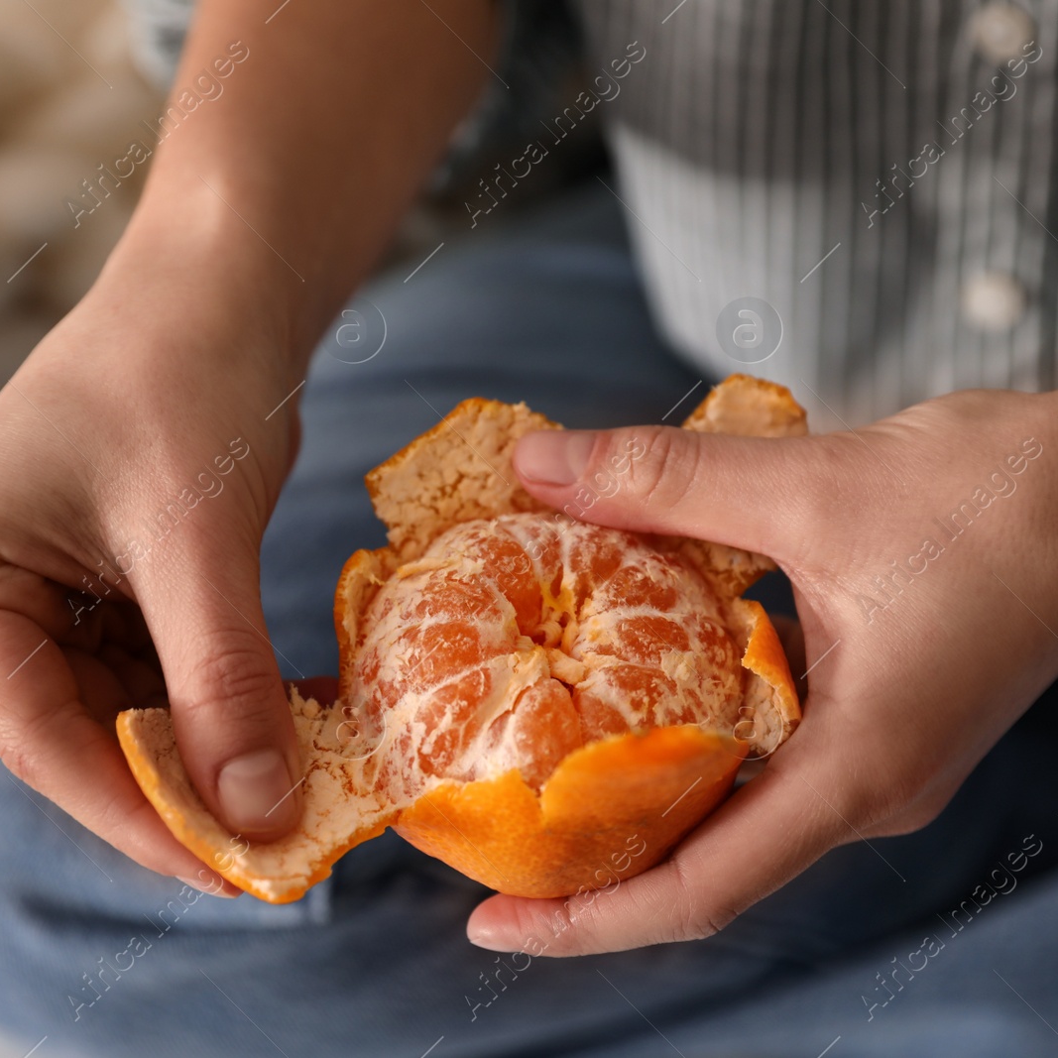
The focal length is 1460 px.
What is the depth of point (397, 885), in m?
0.27
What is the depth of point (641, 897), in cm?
23.1
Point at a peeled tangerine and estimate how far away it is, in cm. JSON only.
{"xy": [517, 676], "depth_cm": 21.6}
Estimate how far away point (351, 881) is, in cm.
27.0
